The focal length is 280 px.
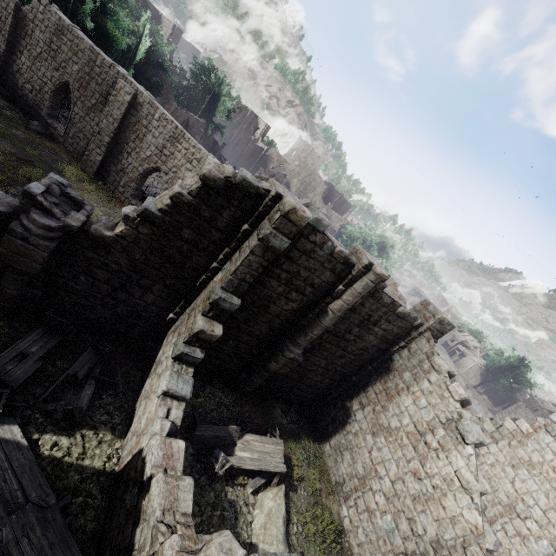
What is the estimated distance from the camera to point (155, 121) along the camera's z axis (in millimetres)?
17062

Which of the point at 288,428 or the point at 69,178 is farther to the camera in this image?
the point at 69,178

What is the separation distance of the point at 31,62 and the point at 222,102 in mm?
24745

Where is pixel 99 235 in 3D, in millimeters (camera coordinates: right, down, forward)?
(-5223, -1233, 8133)

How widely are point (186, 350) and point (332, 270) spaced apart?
5.69 meters

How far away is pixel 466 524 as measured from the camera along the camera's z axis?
8.61 metres

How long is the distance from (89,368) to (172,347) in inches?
106

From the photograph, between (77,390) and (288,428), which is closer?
(77,390)

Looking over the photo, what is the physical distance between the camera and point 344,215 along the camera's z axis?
7550 centimetres

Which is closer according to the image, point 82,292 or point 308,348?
point 82,292

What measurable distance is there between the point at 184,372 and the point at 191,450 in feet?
10.1

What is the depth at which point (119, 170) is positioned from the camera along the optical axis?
60.9 feet

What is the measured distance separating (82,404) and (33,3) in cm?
2470

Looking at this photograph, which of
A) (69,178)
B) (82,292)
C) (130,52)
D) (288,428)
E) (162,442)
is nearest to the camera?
(162,442)

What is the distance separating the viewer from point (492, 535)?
27.0 ft

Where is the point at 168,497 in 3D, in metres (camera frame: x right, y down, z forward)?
(-2.13, 4.26, 5.39)

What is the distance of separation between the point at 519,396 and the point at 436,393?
285ft

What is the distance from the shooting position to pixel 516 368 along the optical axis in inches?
2473

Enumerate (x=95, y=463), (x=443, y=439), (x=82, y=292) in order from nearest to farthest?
(x=95, y=463) → (x=82, y=292) → (x=443, y=439)

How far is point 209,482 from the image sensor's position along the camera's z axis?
352 inches

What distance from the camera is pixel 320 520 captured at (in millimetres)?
10508

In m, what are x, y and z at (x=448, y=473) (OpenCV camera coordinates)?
(5.84, 6.67, 9.51)

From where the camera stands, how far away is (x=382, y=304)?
11633 mm
